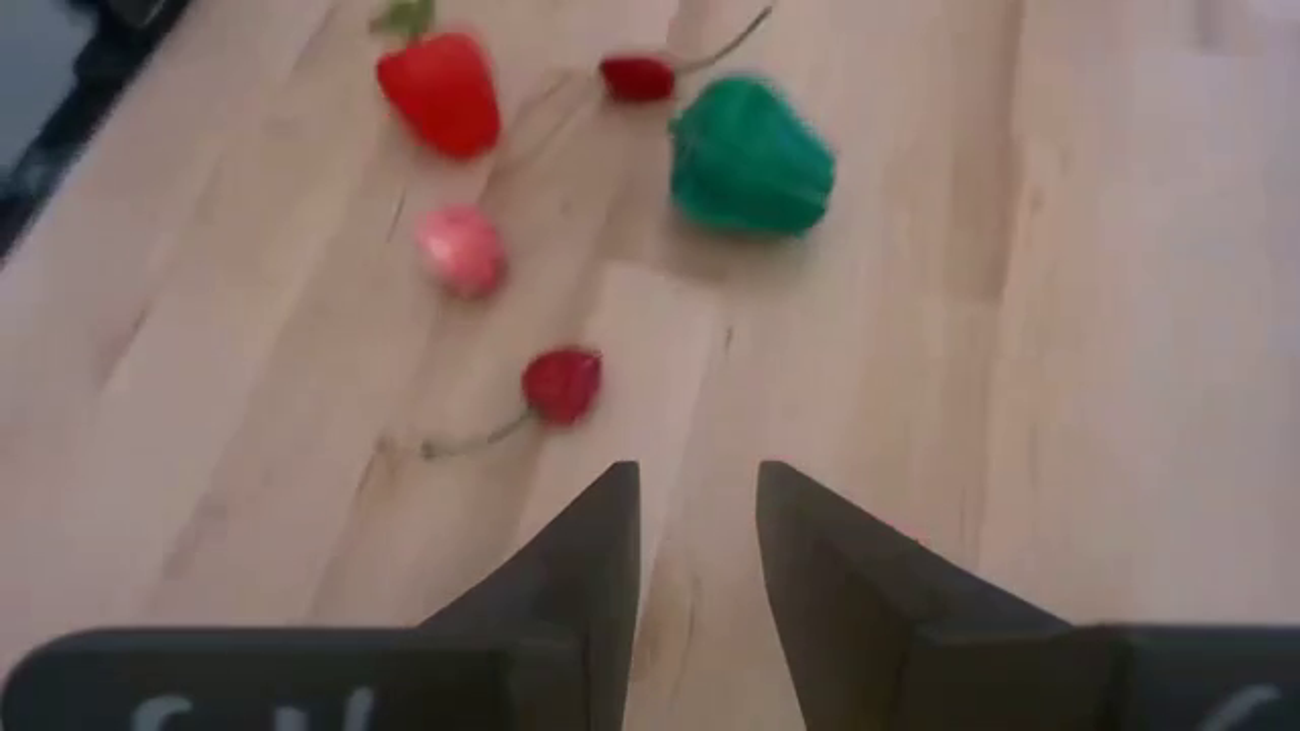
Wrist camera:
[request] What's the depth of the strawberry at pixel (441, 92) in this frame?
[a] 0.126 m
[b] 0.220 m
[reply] b
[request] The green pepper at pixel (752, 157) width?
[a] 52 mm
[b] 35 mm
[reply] a
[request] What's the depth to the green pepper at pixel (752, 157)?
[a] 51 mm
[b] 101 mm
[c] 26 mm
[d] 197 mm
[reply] d
